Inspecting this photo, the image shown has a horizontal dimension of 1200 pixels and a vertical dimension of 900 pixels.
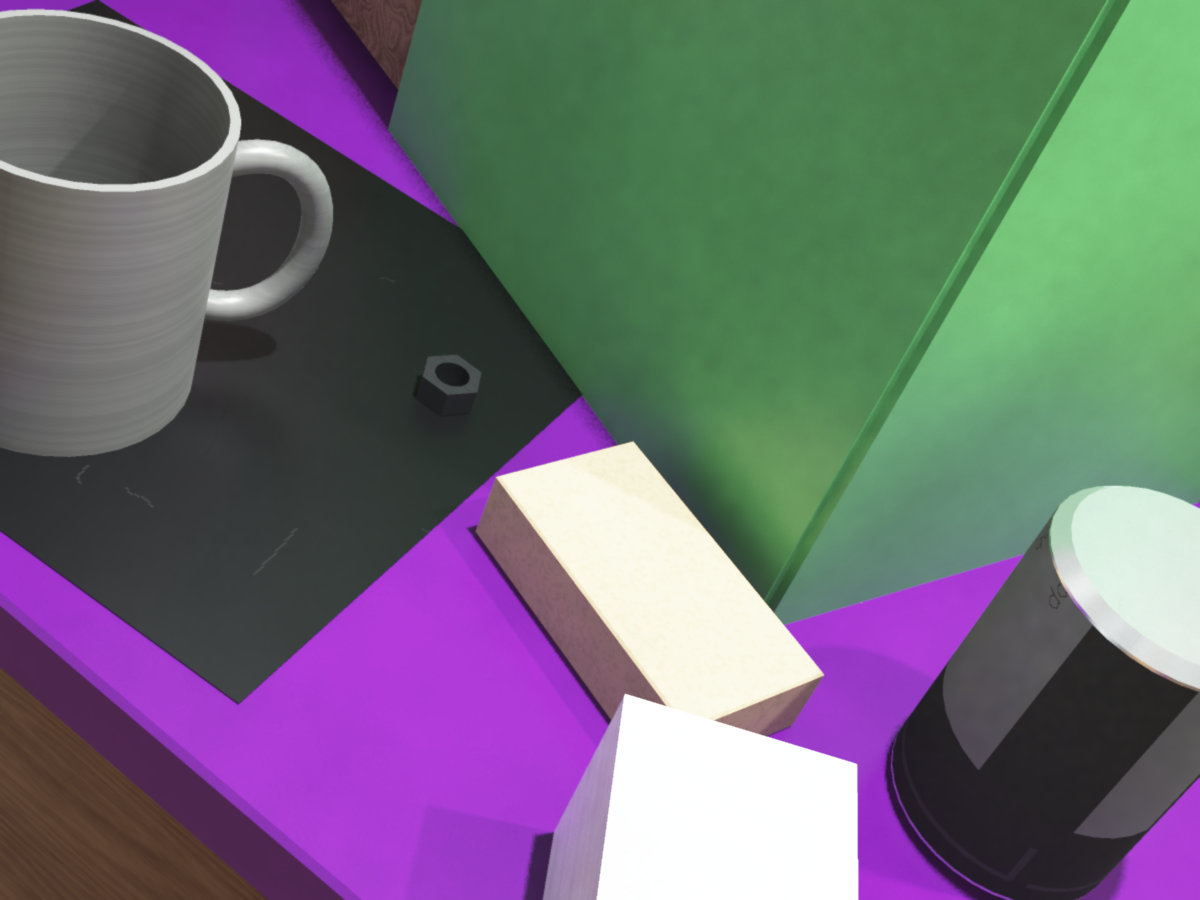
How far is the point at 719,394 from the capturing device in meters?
0.521

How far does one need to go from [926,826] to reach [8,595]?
271 mm

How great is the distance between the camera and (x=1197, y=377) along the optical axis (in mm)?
563

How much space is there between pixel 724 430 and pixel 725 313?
38mm

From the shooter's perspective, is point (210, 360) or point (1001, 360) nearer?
point (1001, 360)

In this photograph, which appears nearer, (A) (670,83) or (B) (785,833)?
(B) (785,833)

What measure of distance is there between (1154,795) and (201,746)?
0.258 meters

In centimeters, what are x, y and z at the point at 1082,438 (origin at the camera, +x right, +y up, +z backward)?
(16.4, 0.4, -54.9)

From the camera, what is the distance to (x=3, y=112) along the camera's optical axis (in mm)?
490

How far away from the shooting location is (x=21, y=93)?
489 mm

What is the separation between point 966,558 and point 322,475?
0.228m

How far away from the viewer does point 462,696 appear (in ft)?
1.542

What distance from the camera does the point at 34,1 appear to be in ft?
2.161

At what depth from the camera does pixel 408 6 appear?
2.183ft

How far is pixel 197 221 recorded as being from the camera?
455 mm

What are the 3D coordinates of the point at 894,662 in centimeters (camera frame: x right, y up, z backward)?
(9.8, -7.0, -53.6)

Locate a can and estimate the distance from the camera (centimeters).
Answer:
(1065,703), 42.7 centimeters

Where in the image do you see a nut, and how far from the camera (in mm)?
(448, 385), 550 mm

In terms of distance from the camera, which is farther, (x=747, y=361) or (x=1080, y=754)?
(x=747, y=361)
